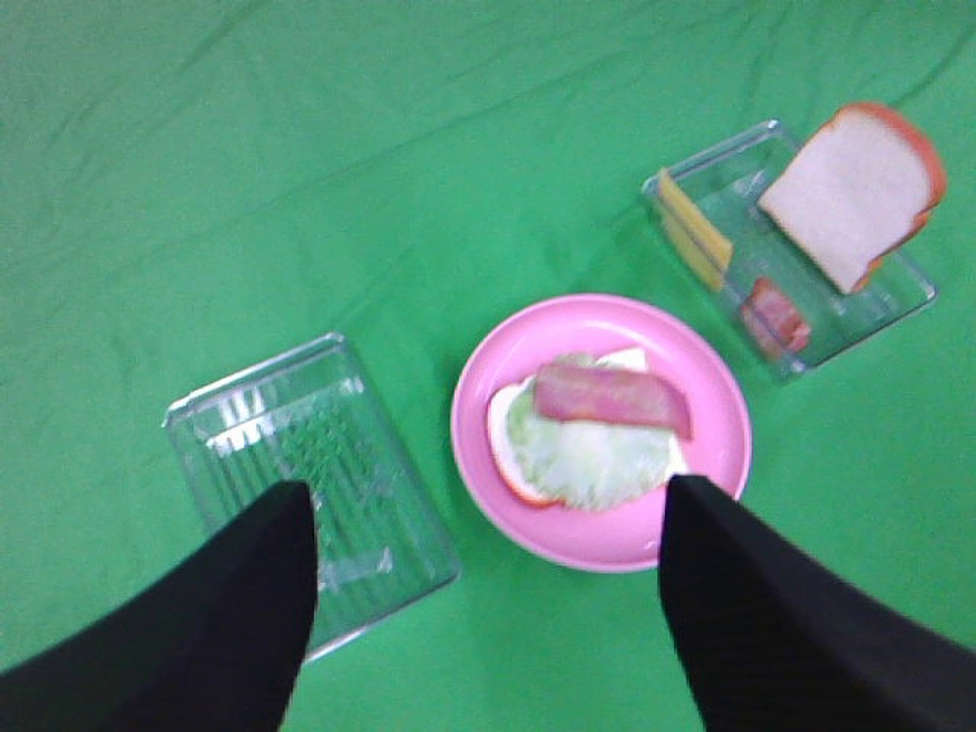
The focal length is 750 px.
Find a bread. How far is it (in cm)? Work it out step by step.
Pixel: (859, 189)
Opposite edges: (801, 247), (918, 130)
Apparent size = √((918 - 801)² + (247 - 130)²) = 165 px
Real size ≈ 11.3 cm
Distance = focal length · real size / apparent size = 750 · 11.3 / 165 = 51.4 cm
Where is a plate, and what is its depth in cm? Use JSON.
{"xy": [618, 540], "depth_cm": 47.5}
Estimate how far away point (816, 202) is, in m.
0.547
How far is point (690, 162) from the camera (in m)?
0.623
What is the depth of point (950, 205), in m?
0.605
